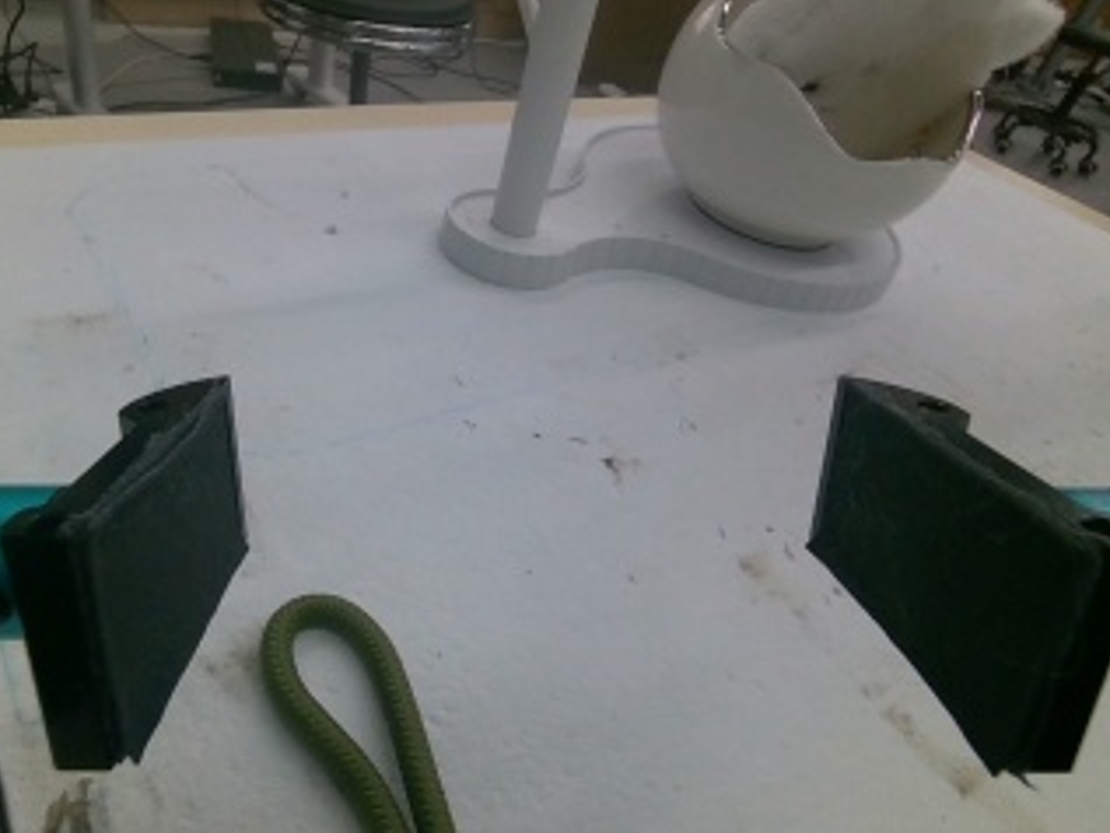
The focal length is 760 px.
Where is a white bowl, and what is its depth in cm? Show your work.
Location: (765, 166)
Opposite edges: (661, 86), (932, 191)
Size in the image = √((932 − 661)² + (191 − 86)²) = 291 px
Actual size ≈ 12.2 cm
Distance from the camera = focal length × actual size ÷ size in the image = 760 × 12.2 ÷ 291 = 31.9 cm
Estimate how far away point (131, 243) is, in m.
0.284
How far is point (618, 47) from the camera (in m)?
2.597
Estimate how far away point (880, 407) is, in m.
0.092
